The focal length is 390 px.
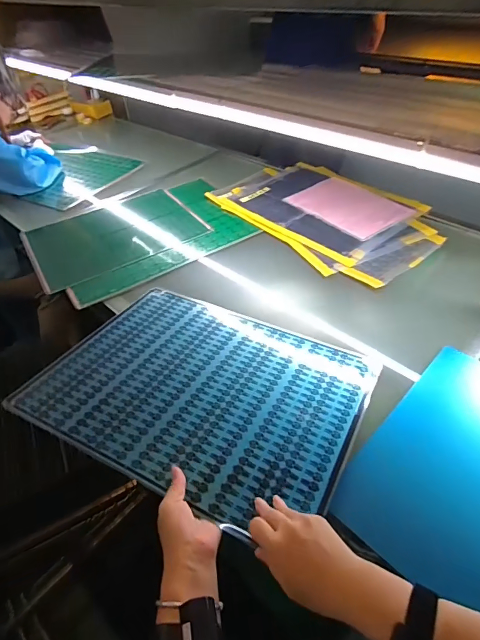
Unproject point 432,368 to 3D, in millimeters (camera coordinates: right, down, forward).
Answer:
(379, 96, 767)

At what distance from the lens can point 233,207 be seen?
3.787ft

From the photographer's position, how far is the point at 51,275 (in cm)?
167.4

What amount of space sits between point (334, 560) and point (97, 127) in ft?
6.665

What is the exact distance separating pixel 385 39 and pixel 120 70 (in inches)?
43.45

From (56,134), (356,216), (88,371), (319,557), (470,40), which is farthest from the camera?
(56,134)

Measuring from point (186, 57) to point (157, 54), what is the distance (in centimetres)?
12.3

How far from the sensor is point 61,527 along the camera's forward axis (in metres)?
0.928

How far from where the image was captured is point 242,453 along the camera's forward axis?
22.01 inches

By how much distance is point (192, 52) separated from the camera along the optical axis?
165.1 centimetres

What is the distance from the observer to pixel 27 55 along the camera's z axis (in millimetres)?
1579

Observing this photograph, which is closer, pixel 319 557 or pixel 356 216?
pixel 319 557

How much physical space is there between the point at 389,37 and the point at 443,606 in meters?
1.882

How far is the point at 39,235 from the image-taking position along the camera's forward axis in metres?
1.618

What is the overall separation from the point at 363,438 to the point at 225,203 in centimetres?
81.4

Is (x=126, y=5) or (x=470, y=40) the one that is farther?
(x=126, y=5)

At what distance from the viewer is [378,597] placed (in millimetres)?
347

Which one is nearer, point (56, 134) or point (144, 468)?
point (144, 468)

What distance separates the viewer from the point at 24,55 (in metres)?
1.577

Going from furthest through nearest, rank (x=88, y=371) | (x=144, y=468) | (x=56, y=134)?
(x=56, y=134) → (x=88, y=371) → (x=144, y=468)

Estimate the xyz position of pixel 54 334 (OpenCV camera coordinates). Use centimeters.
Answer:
(-66.6, 5.2, 139.2)

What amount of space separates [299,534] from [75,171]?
4.731ft

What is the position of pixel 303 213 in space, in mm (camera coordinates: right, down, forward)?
(179, -300, 1092)
